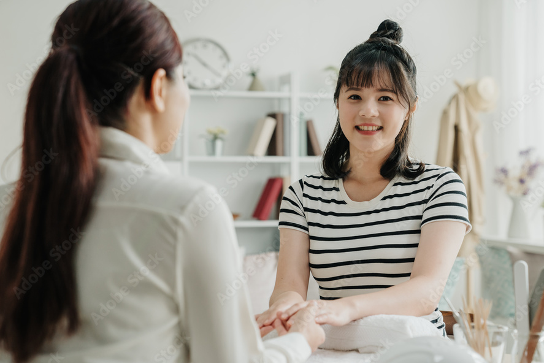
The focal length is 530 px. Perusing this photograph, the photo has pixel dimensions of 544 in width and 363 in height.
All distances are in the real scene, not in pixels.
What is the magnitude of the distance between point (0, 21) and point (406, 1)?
2.88m

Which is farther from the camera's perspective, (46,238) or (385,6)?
(385,6)

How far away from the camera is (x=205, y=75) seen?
144 inches

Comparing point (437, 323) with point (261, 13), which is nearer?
point (437, 323)

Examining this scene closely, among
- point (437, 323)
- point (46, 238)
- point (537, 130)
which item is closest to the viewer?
point (46, 238)

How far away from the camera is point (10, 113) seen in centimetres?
357

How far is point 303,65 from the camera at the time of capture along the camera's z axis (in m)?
3.86

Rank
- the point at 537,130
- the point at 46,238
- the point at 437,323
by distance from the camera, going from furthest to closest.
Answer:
1. the point at 537,130
2. the point at 437,323
3. the point at 46,238

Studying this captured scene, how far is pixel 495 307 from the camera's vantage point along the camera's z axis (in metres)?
3.17

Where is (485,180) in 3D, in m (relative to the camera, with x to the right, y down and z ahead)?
(1.63, -0.01, 4.00)

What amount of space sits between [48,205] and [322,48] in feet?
11.2

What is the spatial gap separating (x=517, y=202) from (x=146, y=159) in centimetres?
310

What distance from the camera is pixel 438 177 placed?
4.43ft

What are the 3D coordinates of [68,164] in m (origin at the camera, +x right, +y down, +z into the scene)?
(-0.26, -0.02, 0.68)

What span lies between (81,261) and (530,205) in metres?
3.38

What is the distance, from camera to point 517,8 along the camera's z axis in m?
3.68

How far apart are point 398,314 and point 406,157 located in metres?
0.48

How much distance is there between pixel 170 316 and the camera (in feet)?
2.28

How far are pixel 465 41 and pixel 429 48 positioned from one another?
0.98 feet

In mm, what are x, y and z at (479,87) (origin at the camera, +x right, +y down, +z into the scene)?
(1394, -631, 3508)

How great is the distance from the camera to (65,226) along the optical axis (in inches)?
25.9

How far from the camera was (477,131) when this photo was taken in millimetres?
3537

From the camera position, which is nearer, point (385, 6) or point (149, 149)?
point (149, 149)
